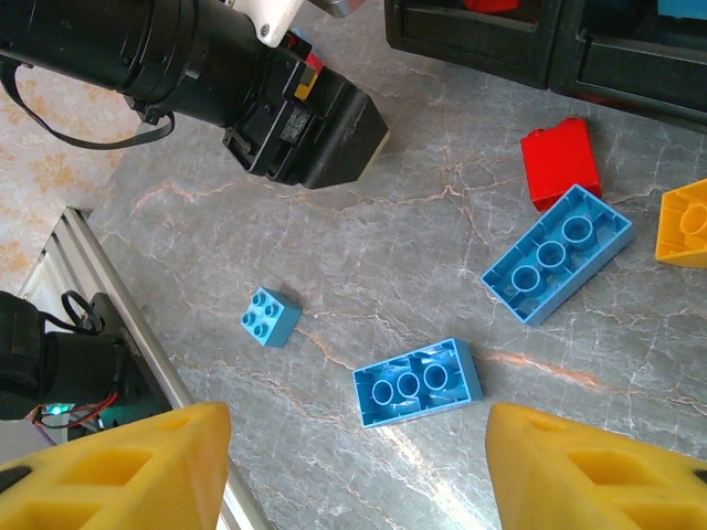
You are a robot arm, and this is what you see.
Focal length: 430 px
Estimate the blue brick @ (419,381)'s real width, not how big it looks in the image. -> 3.1cm
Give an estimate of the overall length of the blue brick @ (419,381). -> 6.6cm
